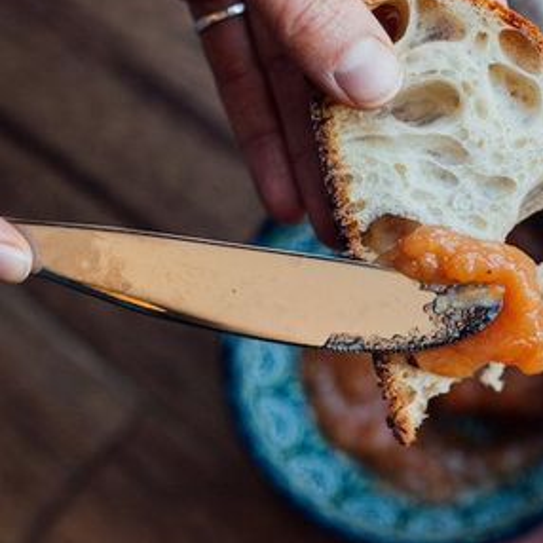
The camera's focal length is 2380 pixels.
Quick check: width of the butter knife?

around 2.2cm

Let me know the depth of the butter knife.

around 60.8cm

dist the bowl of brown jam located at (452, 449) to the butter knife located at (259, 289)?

around 15.3cm

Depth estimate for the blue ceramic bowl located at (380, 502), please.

around 73.6cm

